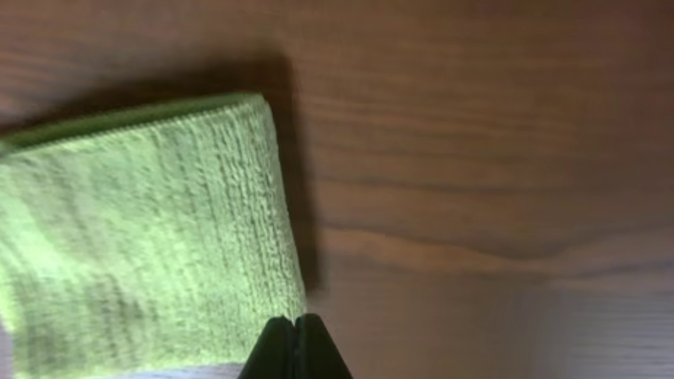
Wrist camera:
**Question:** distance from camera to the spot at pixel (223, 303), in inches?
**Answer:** 8.6 inches.

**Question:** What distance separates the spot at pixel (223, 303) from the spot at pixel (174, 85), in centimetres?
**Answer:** 10.6 centimetres.

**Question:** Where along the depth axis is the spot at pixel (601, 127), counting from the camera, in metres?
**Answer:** 0.253 metres.

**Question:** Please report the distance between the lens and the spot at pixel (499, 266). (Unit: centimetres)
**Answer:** 27.0 centimetres.

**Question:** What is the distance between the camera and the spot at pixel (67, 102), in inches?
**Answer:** 8.4 inches.

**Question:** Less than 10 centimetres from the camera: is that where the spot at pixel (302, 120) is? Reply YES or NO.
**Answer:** NO.

